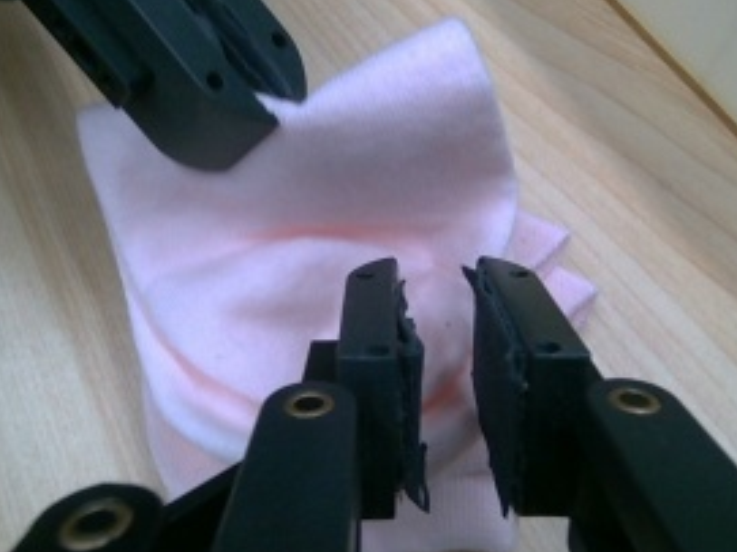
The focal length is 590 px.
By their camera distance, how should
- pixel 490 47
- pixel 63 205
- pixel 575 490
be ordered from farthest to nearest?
pixel 490 47 > pixel 63 205 > pixel 575 490

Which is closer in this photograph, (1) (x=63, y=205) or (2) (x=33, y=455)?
(2) (x=33, y=455)

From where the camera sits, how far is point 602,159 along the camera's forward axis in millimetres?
163

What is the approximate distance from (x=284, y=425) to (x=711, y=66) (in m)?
0.17

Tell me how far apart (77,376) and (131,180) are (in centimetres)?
4.6

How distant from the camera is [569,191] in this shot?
0.516ft

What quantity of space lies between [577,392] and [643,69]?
154 mm

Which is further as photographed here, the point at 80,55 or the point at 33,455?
the point at 33,455

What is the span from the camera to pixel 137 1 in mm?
87

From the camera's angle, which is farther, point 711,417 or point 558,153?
point 558,153

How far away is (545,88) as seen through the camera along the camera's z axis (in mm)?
175

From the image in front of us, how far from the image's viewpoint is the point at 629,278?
14.5 centimetres

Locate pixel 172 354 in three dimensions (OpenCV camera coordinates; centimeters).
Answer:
(-3.3, 1.4, 10.3)

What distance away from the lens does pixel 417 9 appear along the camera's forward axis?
0.621 ft

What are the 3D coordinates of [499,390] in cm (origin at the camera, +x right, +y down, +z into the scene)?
(1.6, 1.4, 7.1)

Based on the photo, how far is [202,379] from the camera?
10.0 centimetres

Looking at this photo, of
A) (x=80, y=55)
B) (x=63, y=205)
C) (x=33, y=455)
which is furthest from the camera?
(x=63, y=205)

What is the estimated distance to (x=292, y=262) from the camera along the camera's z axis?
10.4 centimetres

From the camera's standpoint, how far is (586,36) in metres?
0.19

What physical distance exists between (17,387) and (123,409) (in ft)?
0.08

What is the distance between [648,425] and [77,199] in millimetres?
142

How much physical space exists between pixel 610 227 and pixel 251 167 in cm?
9.6

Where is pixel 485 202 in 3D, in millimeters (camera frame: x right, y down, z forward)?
(20, -13, 102)
